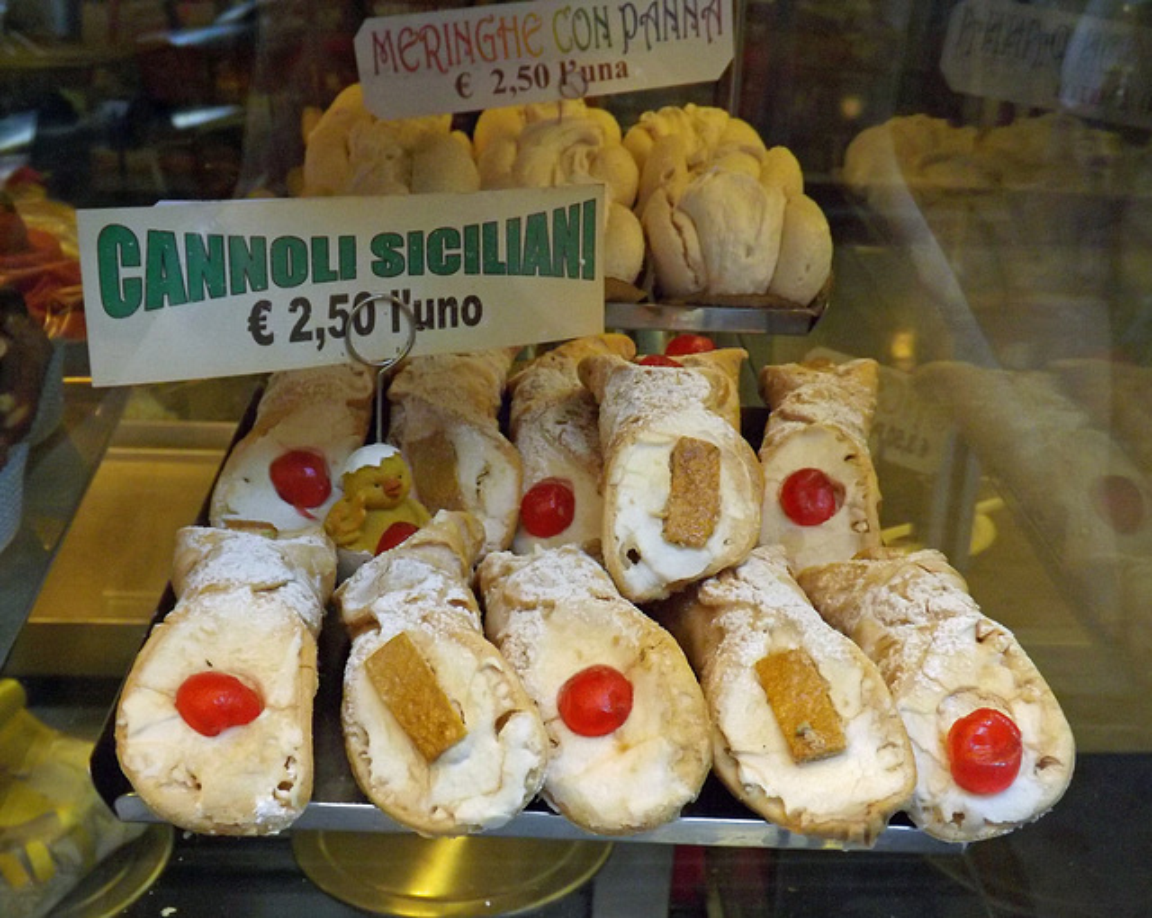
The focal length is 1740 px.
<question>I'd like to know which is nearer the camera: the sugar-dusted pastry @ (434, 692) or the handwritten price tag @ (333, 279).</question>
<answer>the sugar-dusted pastry</answer>
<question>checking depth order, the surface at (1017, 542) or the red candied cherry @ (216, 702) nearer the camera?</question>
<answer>the red candied cherry @ (216, 702)</answer>
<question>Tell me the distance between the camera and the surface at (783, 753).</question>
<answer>41.6cm</answer>
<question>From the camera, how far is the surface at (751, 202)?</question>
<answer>65.5cm</answer>
